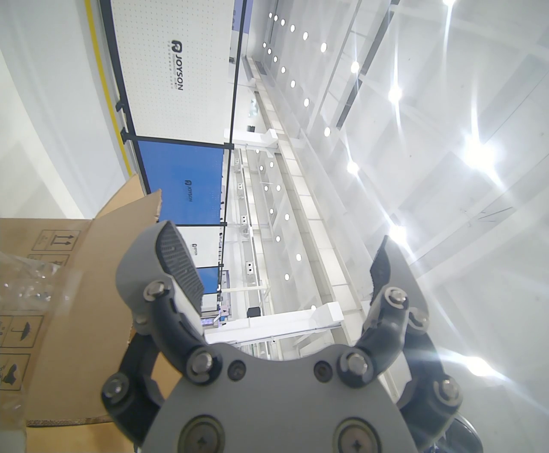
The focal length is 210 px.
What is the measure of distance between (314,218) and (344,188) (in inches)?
50.77

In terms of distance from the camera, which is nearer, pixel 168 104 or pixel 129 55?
pixel 129 55

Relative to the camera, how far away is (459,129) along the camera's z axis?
3.476 m

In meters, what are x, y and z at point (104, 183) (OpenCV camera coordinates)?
(-1.565, -0.379, 1.754)

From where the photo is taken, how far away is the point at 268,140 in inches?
295.37

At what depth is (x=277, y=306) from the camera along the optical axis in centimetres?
669.4

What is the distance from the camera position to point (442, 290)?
386.4cm

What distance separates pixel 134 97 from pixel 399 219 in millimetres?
5187

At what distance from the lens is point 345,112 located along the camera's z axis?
5.780 metres

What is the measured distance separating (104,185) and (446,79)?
5.508 m

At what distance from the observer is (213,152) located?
249.3cm

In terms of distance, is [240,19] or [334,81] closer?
[240,19]

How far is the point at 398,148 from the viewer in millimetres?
4582

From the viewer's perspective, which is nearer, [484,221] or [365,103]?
[484,221]

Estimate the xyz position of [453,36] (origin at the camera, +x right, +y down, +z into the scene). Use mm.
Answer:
(3153, -3452, 3264)

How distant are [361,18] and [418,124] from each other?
3.325 meters

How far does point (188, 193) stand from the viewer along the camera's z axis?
2.868 meters
